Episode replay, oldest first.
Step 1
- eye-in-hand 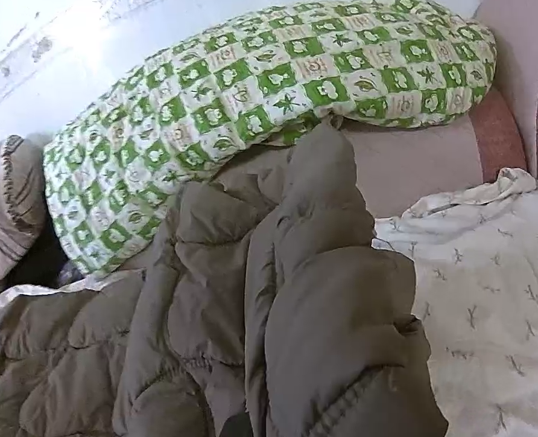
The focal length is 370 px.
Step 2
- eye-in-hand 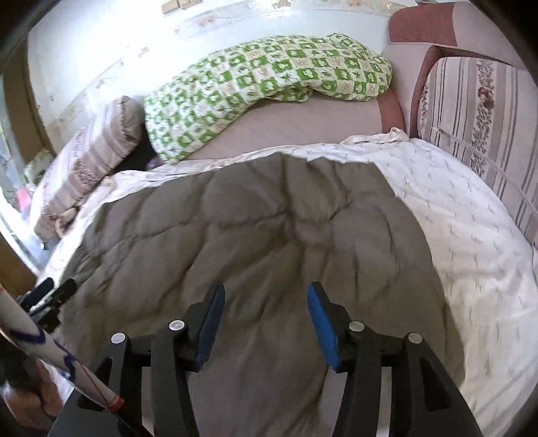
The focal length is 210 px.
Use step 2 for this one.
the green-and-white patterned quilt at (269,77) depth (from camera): 383mm
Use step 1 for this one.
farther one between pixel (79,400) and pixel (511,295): Pixel (511,295)
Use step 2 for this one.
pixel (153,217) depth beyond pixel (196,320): 138mm
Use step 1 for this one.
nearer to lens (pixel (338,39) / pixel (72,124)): Pixel (338,39)
